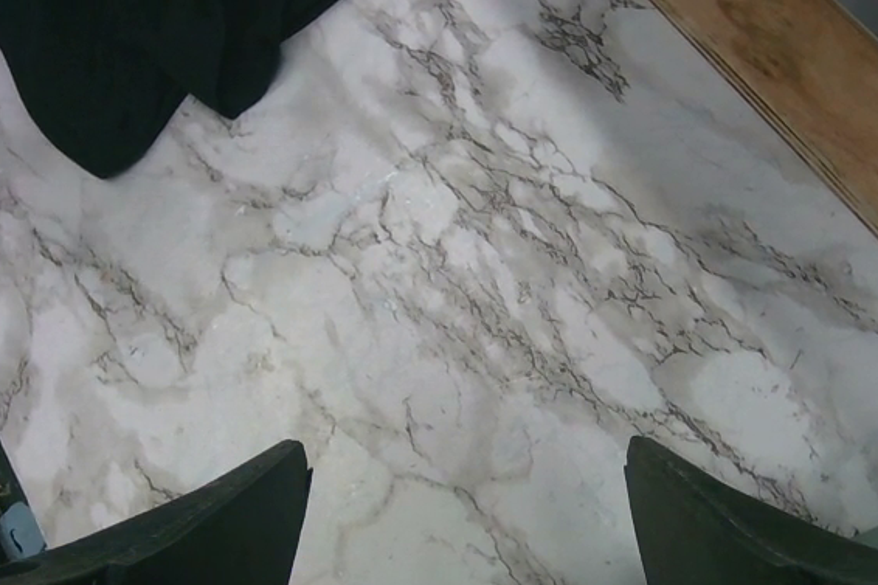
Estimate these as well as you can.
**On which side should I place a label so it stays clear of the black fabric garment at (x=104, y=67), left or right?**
right

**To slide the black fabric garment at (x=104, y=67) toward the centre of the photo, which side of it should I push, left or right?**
left

